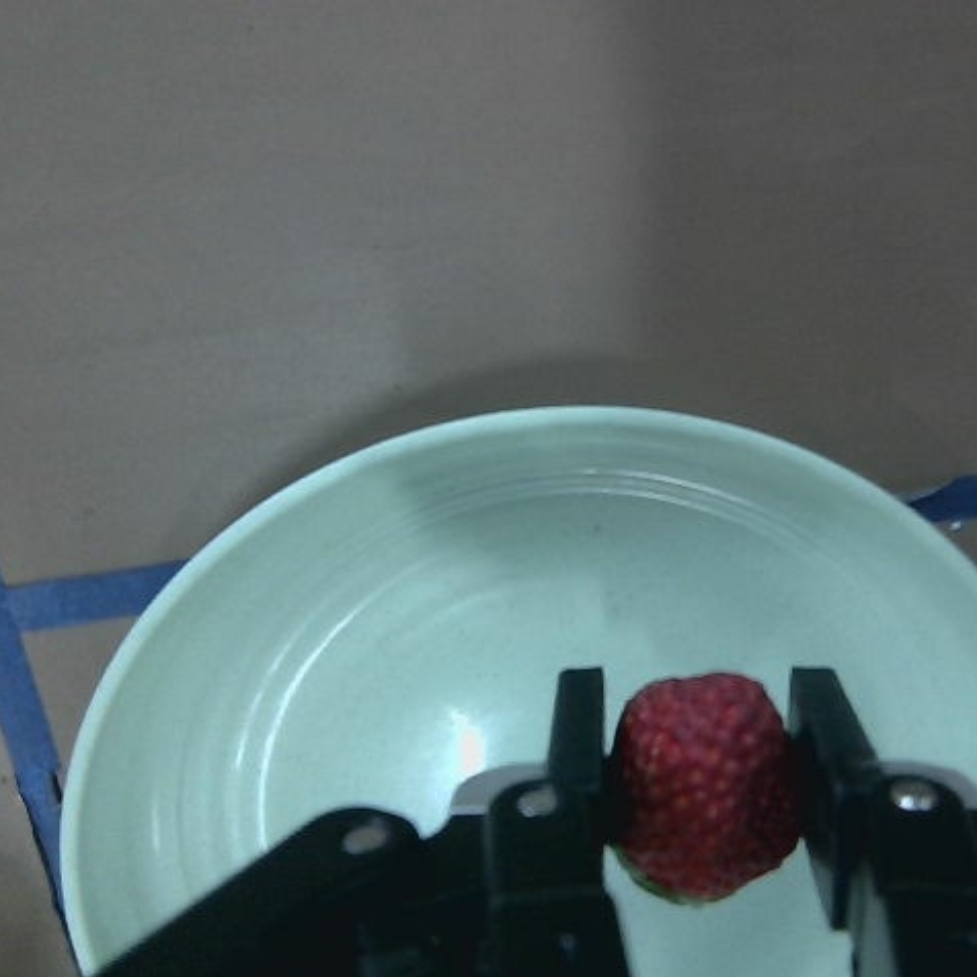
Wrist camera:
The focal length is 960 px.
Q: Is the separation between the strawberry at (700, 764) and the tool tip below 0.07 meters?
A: Yes.
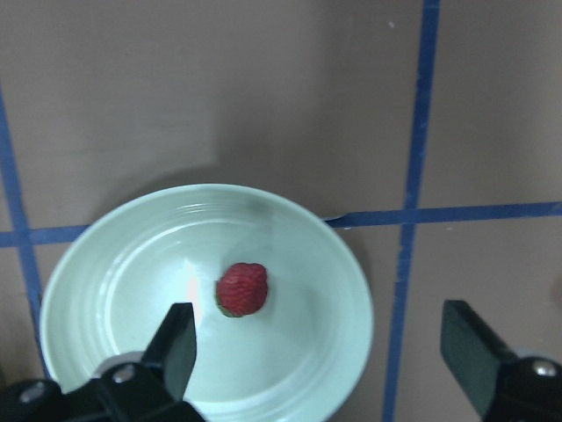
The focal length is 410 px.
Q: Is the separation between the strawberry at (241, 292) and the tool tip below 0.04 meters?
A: No.
